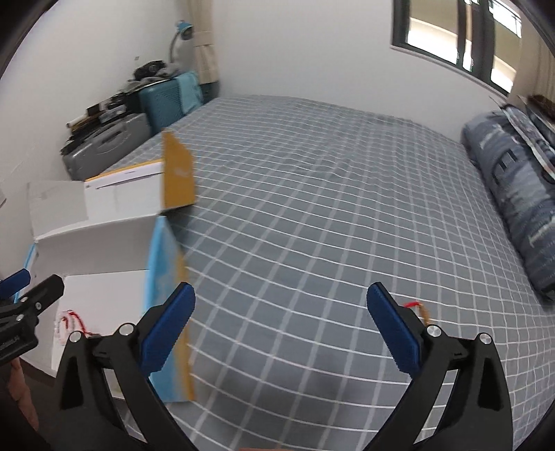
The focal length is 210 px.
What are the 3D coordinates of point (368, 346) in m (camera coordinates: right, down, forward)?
(0.119, 0.168, 0.246)

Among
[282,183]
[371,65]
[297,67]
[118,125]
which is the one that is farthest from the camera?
[297,67]

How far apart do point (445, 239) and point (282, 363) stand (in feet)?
1.469

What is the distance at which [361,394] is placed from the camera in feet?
0.647

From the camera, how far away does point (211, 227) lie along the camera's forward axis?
407mm

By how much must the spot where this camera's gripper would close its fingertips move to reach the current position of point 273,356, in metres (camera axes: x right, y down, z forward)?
(-0.014, 0.133, 0.111)

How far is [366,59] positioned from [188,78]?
3.061 ft

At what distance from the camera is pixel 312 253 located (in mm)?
374

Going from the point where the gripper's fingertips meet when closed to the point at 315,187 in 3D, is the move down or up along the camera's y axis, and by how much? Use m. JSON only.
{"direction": "up", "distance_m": 0.133}

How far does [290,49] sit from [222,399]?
4.246 ft

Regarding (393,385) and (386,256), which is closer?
(393,385)

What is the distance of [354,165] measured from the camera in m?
0.623

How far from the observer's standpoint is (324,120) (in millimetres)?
846

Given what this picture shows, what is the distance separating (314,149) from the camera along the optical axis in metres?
0.692

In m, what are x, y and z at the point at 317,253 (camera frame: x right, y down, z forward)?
(0.060, 0.049, 0.375)

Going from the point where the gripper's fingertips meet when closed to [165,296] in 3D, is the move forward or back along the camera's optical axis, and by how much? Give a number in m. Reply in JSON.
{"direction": "forward", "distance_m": 0.090}

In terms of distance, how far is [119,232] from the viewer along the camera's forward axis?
0.829 ft

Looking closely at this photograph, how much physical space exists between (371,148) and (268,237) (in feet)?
1.861

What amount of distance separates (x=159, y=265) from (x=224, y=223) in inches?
8.26

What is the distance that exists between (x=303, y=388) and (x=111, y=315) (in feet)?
1.055

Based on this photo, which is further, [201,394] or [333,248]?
[333,248]

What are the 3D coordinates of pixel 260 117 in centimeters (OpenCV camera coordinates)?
(-10.3, -48.6, 87.1)

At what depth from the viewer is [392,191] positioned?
54.1 cm

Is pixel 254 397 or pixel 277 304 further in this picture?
pixel 277 304

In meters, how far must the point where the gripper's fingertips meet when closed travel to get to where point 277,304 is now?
0.186

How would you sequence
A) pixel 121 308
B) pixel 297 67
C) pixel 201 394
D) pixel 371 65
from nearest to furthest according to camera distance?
pixel 201 394, pixel 121 308, pixel 371 65, pixel 297 67

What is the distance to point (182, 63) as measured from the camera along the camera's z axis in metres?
0.940
